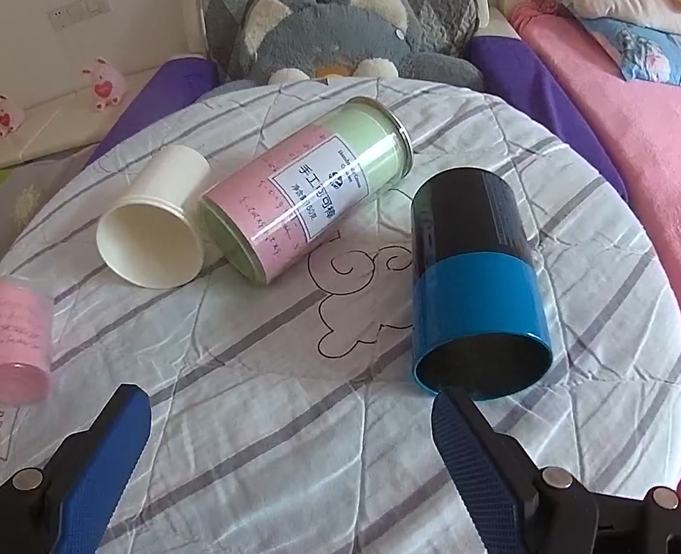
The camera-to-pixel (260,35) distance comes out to 837 mm.
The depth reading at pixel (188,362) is 237 mm.
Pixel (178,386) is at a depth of 227 mm.
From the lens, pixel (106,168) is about 387 mm away.
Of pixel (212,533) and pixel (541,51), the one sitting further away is pixel (541,51).
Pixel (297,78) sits 818 mm from the camera.
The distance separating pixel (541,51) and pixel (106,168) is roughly 902 mm.
